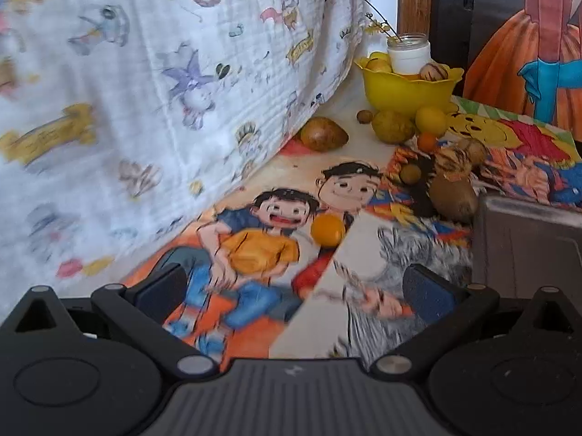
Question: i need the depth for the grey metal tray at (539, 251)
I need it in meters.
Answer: ~0.310 m

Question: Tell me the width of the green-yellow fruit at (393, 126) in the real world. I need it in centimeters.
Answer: ~7.3 cm

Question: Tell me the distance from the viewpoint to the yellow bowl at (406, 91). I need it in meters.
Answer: ~0.554 m

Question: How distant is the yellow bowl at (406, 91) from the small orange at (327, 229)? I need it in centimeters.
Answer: ~34.4 cm

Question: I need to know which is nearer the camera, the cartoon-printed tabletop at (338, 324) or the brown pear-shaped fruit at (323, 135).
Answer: The cartoon-printed tabletop

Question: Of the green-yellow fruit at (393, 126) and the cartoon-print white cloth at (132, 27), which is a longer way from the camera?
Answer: The green-yellow fruit

